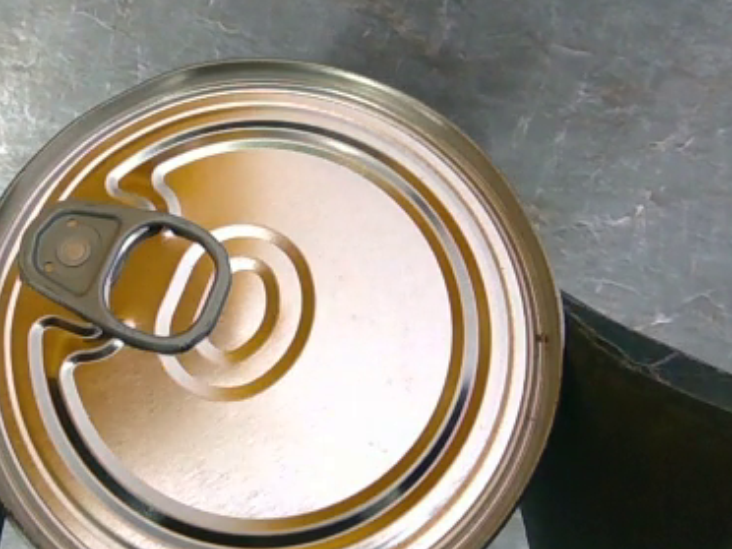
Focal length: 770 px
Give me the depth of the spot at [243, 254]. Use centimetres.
11.3
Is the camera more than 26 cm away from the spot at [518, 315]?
No
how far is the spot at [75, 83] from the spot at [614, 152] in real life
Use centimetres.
16.7
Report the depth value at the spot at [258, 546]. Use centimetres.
10.1
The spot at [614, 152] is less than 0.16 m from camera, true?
No
